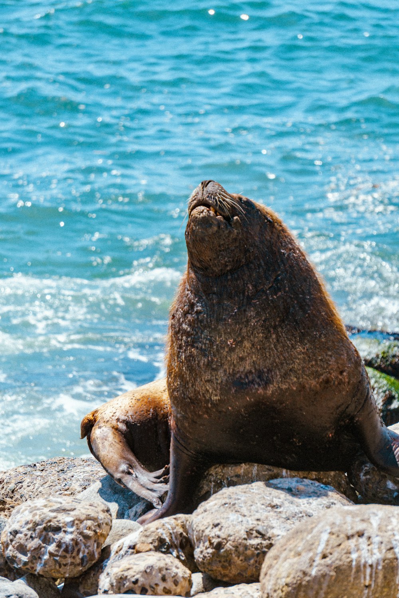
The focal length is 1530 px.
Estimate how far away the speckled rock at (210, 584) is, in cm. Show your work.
Opposite edges: (189, 595), (231, 584)
True size ≈ 22.8 cm
Size in pixels = √((231 - 189)² + (595 - 584)²) = 43 px
Depth = focal length × true size / size in pixels = 1530 × 22.8 / 43 = 811.3 cm
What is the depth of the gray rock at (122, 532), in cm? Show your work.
Opposite edges: (101, 547), (141, 525)
True size ≈ 28.5 cm
Size in pixels = √((141 - 101)² + (547 - 525)²) = 46 px
Depth = focal length × true size / size in pixels = 1530 × 28.5 / 46 = 947.9 cm
